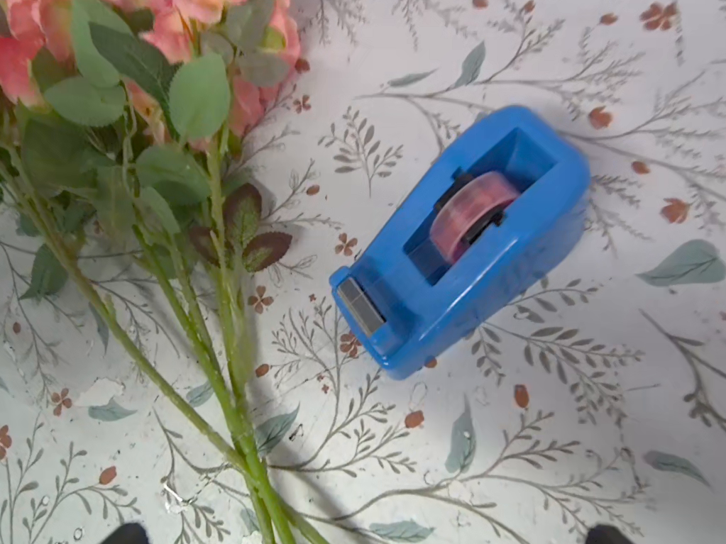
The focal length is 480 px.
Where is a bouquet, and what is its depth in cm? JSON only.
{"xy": [91, 84], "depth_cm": 25.9}
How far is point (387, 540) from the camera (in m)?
0.21
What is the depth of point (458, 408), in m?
0.22
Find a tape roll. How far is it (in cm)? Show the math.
Location: (489, 191)
Endpoints: (436, 247), (503, 177)
Apparent size = √((503 − 436)² + (247 − 177)²) = 97 px
Physical size ≈ 3.6 cm
Depth = focal length × physical size ÷ apparent size = 480 × 3.6 ÷ 97 = 17.8 cm
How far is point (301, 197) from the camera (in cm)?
27.4
